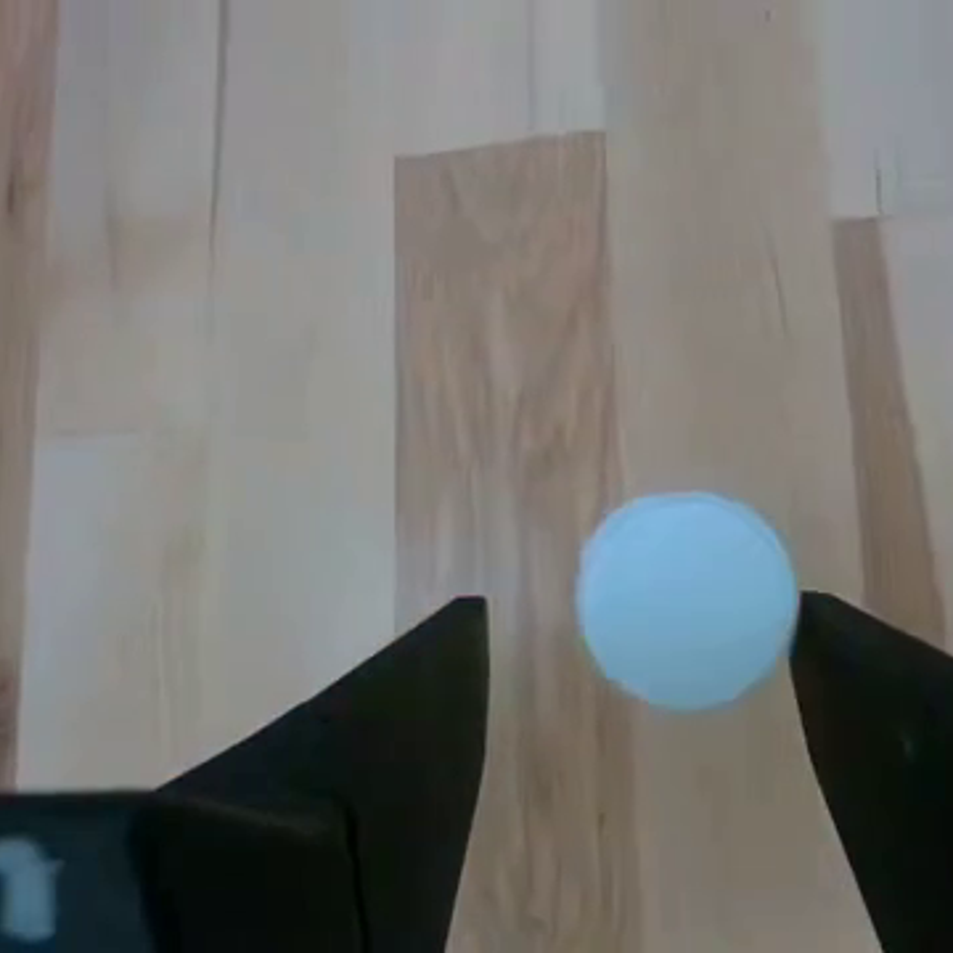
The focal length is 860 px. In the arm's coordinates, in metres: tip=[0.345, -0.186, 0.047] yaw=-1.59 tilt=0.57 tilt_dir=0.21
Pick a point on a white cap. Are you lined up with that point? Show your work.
White cap: pixel (689, 599)
Going straight down, the gripper lands at: (650, 636)
Offset right in the image: about 0.006 m
Offset up in the image: about 0.004 m
Image right, in the arm's axes = (cos(yaw), sin(yaw)) = (cos(-1.59), sin(-1.59)) = (-0.019, -1.000)
Image up, in the arm's axes = (-sin(yaw), cos(yaw)) = (1.000, -0.019)
Move = offset right * image right + offset up * image up = 0.006 * (-0.019, -1.000) + 0.004 * (1.000, -0.019) = (0.004, -0.006) m
New position = tip + move = (0.345, -0.186) + (0.004, -0.006) = (0.349, -0.192) m
Distance to move = sqrt(0.004^2 + (-0.006)^2) = 0.007 m
Lined up (within 0.02 m)? 0.007 < 0.02, so yes
